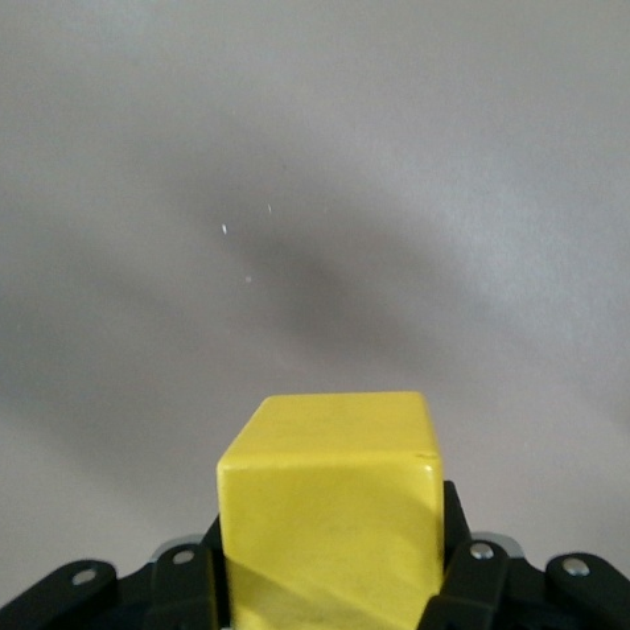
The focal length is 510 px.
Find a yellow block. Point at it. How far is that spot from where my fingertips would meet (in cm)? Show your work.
Where the fingertips would meet: at (346, 505), depth ≈ 16.4 cm
Yellow block: at (330, 481), depth ≈ 11.6 cm
Forward = object depth - fingertip depth = 11.6 - 16.4 = -4.8 cm
Right of the fingertips ≈ 0.0 cm
Down from the fingertips ≈ -2.3 cm
Total distance = sqrt(forward^2 + right^2 + down^2) = sqrt((-4.8)^2 + 0.0^2 + (-2.3)^2) = 5.3 cm
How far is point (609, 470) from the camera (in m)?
0.333
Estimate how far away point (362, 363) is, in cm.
33.7
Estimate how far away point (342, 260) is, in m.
0.328
